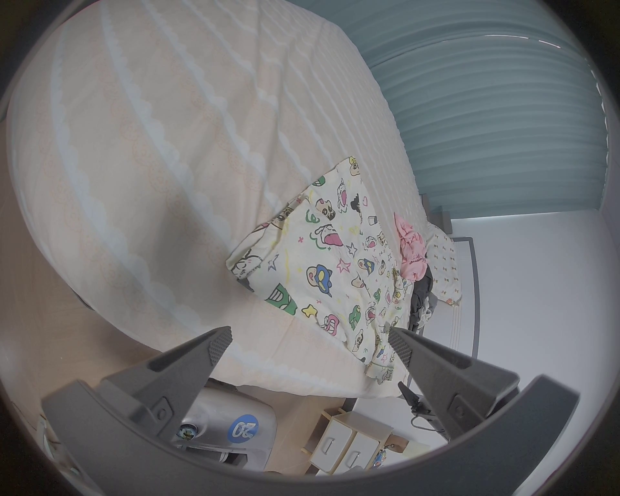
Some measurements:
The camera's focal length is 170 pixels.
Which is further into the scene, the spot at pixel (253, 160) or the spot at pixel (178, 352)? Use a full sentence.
Between the spot at pixel (253, 160) and the spot at pixel (178, 352), the greater distance from the camera belongs to the spot at pixel (253, 160).
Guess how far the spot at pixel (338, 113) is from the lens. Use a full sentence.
The z-distance from the camera to the spot at pixel (338, 113) is 32.5 centimeters.
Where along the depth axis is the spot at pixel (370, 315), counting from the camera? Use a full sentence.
The range from the camera to the spot at pixel (370, 315) is 33.2 centimeters.
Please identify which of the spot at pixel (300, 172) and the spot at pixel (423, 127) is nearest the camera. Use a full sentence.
Of the spot at pixel (300, 172) and the spot at pixel (423, 127), nearest the camera position is the spot at pixel (300, 172).
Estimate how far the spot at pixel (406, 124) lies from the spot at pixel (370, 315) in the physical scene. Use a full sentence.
The direct distance between the spot at pixel (370, 315) and the spot at pixel (406, 124) works out to 150.0 centimeters.
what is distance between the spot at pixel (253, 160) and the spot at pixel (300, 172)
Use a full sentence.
The segment joining the spot at pixel (253, 160) and the spot at pixel (300, 172) has a length of 7.9 centimeters.
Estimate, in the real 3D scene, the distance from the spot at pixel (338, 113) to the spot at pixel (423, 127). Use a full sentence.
The estimated distance from the spot at pixel (423, 127) to the spot at pixel (338, 113) is 126.5 centimeters.
